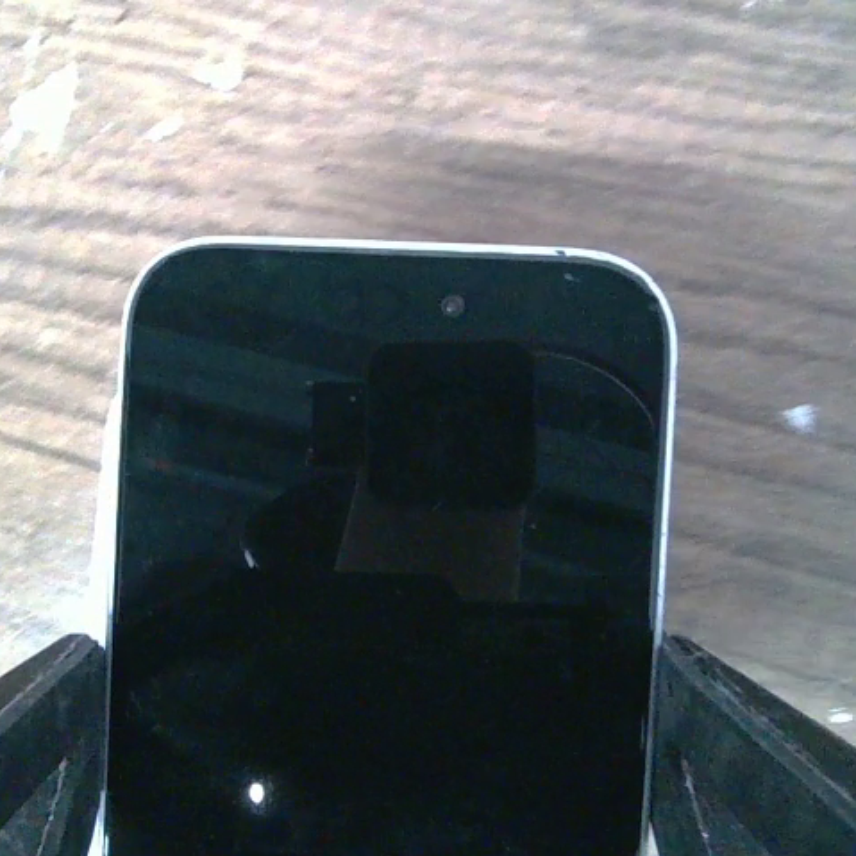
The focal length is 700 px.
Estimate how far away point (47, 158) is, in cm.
16.1
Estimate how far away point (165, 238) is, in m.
0.156
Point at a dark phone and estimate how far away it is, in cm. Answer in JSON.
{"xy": [304, 706], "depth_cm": 8.9}
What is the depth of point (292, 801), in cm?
8.8
